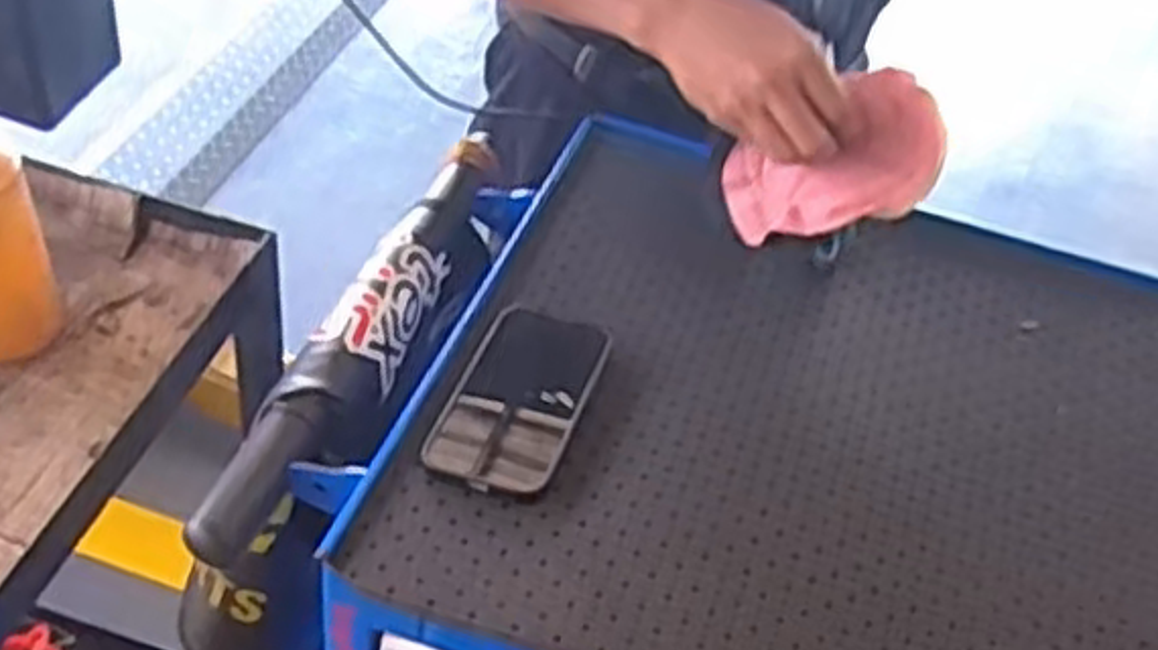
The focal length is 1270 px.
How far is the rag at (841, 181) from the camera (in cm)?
86.9
